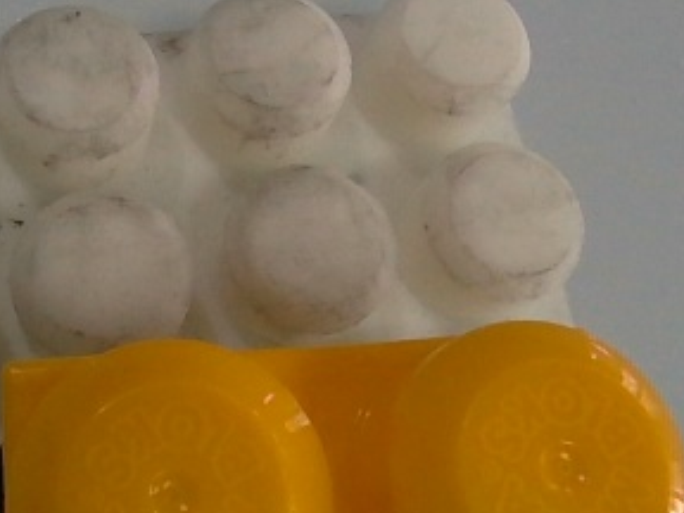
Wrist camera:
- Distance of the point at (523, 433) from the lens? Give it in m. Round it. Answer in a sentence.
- Along the camera's viewing axis, the point at (523, 433) is 0.08 metres out.
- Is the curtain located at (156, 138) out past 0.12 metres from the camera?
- I can't answer that: there isn't a curtain in the photo.
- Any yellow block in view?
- yes
